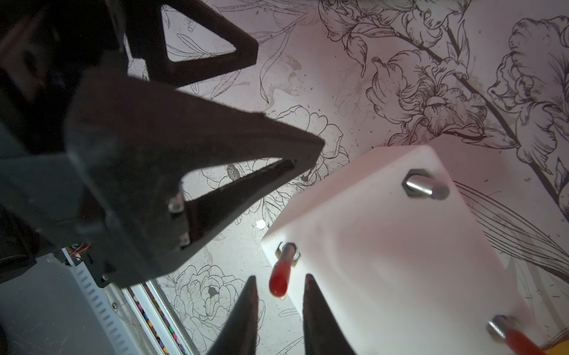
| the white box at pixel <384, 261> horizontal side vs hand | right |
